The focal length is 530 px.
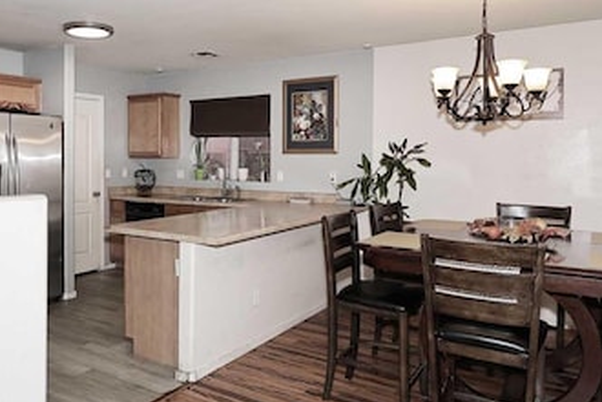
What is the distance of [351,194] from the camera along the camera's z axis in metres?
5.34

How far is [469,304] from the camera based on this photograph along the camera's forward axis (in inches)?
93.3

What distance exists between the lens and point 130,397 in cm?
308

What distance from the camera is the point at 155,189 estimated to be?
683cm

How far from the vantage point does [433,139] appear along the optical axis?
5147 millimetres

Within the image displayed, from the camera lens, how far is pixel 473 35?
191 inches

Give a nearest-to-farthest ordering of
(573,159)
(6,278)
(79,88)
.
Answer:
(6,278) < (573,159) < (79,88)

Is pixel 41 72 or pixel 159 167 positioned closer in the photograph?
pixel 41 72

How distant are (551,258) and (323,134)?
3.26 metres

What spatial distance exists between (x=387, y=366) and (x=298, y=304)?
42.0 inches

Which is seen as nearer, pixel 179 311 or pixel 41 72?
pixel 179 311

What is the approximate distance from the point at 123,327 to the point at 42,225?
2185 mm

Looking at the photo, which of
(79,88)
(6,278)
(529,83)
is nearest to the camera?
(6,278)

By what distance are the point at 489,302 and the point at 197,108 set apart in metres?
4.89

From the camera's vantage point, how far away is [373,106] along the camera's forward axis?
5.40 m

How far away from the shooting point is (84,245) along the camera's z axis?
19.4 feet

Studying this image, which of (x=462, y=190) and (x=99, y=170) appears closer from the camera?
(x=462, y=190)

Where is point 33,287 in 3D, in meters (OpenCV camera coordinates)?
(-1.19, 0.38, 2.24)

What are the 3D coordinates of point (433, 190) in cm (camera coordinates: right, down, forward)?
(121, -12, 520)

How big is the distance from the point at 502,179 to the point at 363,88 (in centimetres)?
158

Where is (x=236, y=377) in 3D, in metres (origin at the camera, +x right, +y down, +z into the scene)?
(-0.43, 1.11, 3.44)

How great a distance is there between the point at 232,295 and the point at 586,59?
3.41 meters

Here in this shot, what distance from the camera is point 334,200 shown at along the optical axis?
565 centimetres
